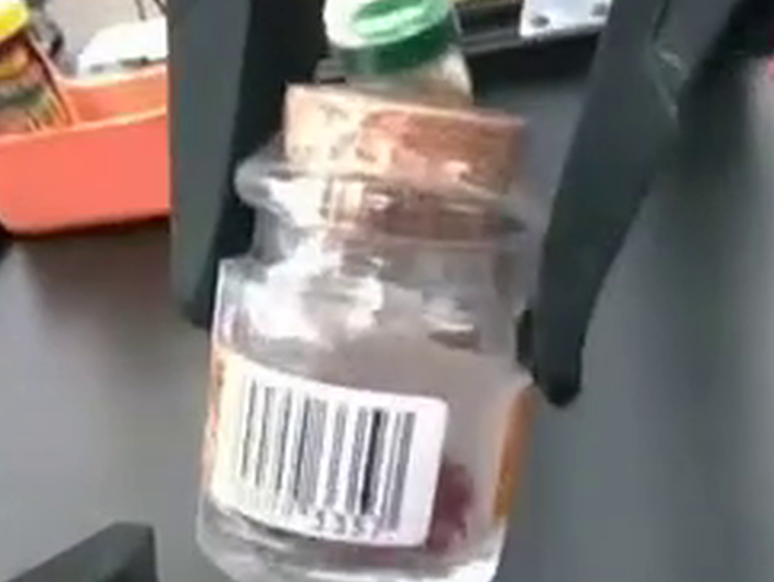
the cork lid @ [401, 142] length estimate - 1 in
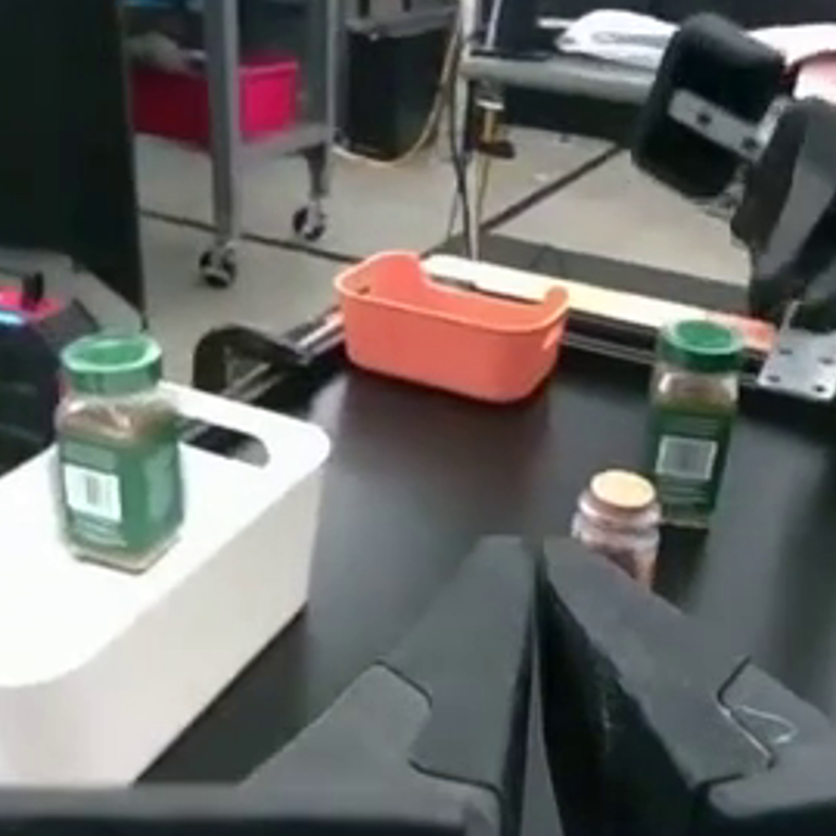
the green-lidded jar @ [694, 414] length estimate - 4 in
